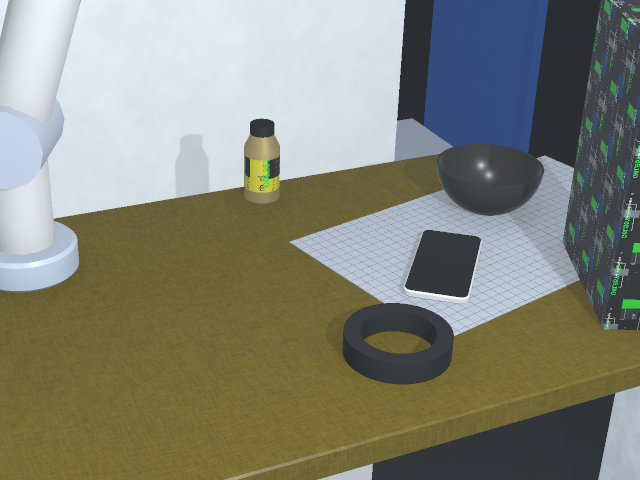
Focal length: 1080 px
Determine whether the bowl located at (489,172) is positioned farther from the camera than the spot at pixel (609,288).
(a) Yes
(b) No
a
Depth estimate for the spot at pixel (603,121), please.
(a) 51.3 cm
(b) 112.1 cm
b
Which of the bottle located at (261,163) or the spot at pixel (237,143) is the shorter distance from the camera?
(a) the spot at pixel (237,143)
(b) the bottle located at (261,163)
b
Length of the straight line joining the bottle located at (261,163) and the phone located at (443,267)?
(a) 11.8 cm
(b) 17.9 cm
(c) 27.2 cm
c
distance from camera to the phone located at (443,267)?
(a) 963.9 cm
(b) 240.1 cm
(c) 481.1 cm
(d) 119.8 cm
d
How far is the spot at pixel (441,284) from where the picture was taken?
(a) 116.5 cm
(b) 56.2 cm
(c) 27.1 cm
a
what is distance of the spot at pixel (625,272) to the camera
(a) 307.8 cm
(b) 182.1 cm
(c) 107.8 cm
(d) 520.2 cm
c
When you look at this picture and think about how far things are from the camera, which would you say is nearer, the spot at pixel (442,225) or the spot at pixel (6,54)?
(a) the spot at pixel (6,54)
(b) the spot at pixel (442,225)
a
